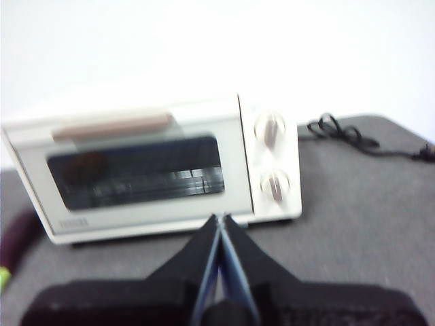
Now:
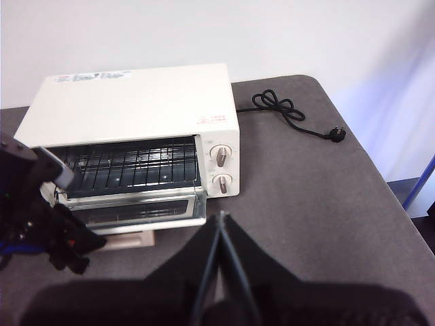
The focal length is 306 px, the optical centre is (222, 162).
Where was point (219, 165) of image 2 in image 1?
[268, 147]
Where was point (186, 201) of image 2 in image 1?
hidden
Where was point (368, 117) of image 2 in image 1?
out of view
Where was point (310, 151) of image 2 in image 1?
[397, 174]
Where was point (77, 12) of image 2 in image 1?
[122, 54]
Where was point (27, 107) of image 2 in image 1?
hidden
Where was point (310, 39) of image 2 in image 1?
[369, 71]
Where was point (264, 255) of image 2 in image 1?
on the gripper
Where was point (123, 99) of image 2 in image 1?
[149, 90]
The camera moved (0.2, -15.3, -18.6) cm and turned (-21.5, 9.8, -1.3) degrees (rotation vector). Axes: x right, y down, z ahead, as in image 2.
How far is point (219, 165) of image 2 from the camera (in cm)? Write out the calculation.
In image 1: (268, 147)
Lens distortion: small
With the camera's turn undone = (268, 147) rotated by (21.5, -9.8, 1.3) degrees = (218, 25)
Shift in y = 25 - 165 = -140 px
Pixels from centre = 25 - 162 = -137 px
Depth = (focal length * move down - pixels from centre * move ahead) / shift = (306 * (-15.3) - (-137) * (-18.6)) / (-140) = (-4681.8 - 2548.2) / (-140) = -7230 / (-140) = 51.6 cm
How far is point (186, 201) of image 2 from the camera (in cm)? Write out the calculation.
In image 1: hidden, so can't triangulate
Depth by eye ~ 59.1 cm
